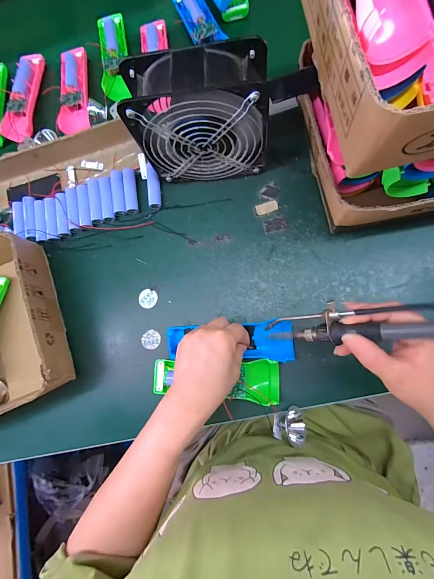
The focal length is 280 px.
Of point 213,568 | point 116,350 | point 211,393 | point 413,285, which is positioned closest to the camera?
point 213,568

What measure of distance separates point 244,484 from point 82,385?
0.277 meters

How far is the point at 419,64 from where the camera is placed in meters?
0.196

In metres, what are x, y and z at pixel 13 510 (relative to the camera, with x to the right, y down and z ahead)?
(-0.417, 0.454, 0.578)

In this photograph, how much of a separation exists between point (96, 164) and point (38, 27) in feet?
1.647

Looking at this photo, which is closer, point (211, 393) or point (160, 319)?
point (211, 393)

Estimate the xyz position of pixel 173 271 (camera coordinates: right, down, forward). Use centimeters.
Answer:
(-6.2, -2.6, 40.0)

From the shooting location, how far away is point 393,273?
13.71 inches

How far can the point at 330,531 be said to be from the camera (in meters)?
0.186

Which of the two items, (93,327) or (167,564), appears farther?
(93,327)

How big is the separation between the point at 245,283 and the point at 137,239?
0.558 feet

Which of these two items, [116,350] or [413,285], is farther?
[116,350]

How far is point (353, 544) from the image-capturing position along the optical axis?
17.8 cm

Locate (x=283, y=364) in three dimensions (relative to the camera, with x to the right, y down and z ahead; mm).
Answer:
(84, 95, 357)

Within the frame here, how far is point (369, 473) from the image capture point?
0.314 metres

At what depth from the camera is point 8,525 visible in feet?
1.851

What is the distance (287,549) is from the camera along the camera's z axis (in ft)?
0.589

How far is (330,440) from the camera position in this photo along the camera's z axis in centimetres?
37.8

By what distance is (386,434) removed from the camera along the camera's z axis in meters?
0.387

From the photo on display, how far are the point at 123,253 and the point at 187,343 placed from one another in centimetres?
19.1

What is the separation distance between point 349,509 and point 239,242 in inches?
11.63

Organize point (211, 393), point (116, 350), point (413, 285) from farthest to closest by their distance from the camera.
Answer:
point (116, 350) → point (413, 285) → point (211, 393)

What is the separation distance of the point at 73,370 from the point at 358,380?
37.0 centimetres
